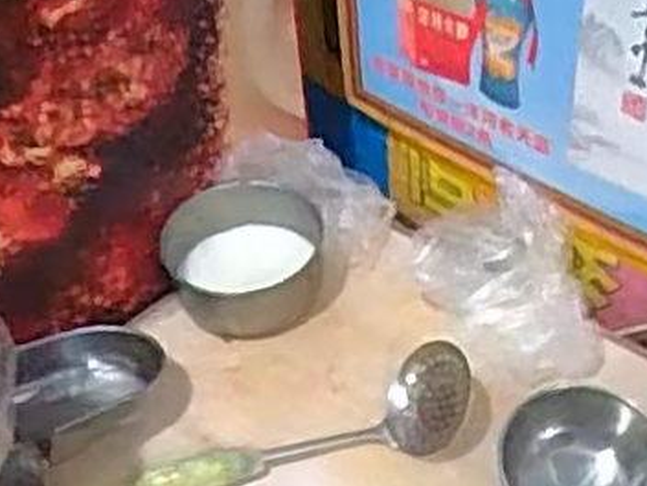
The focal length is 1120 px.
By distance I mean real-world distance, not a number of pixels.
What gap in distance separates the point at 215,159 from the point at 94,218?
0.155m

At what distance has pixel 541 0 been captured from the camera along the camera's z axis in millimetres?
1085

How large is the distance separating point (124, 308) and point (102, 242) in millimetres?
88

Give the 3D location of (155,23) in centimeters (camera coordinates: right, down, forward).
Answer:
(-16.2, -21.1, 109.3)

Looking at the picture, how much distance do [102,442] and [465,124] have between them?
50.6 centimetres

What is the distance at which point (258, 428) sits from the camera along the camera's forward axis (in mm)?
1148

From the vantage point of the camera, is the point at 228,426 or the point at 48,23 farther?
the point at 228,426

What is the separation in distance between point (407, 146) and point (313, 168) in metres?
0.136

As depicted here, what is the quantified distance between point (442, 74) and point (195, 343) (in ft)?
1.283

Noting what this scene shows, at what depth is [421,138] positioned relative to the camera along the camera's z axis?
1309 mm

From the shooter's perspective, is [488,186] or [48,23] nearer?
[48,23]

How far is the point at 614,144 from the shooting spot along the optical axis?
1074 mm

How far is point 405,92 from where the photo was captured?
128.0 cm

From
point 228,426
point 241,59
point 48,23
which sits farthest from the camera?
point 241,59

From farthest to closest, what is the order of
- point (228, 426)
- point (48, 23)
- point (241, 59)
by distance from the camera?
point (241, 59)
point (228, 426)
point (48, 23)

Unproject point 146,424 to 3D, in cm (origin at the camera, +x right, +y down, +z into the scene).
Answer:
(-17.0, 17.4, 108.4)

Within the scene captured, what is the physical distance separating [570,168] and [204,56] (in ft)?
1.262

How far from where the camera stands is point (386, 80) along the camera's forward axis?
4.239ft

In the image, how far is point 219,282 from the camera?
3.781ft

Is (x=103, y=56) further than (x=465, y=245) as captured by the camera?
No

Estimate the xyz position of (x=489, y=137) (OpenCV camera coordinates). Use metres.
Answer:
(0.178, -0.113, 1.201)

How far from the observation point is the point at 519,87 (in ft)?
3.750

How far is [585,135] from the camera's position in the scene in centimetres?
109.0
